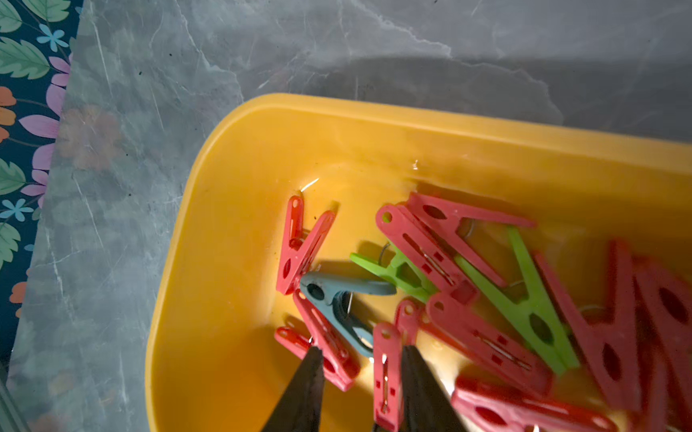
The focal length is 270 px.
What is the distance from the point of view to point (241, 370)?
0.521 feet

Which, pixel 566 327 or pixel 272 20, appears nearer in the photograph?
pixel 566 327

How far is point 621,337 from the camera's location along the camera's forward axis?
9.4 centimetres

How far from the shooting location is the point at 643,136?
0.339 feet

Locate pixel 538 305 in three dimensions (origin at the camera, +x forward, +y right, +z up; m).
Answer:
(0.106, 0.077, -0.033)

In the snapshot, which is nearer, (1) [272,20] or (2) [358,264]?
(2) [358,264]

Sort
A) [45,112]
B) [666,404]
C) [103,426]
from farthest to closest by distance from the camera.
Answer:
[45,112] > [103,426] > [666,404]

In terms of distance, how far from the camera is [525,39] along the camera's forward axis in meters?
0.125

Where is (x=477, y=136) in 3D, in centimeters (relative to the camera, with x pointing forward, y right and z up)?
(7.5, 3.7, 2.1)

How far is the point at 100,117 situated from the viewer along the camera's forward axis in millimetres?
329

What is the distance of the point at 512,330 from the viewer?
11.4 centimetres

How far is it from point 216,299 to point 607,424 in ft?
0.573

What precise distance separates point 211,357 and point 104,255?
0.802 feet

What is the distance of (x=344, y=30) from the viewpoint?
173mm

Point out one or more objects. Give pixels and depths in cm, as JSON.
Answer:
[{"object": "red clothespin", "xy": [387, 373], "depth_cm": 12.6}]

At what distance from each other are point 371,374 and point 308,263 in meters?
0.067

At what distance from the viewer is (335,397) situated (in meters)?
0.151

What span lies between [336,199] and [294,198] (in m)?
0.027
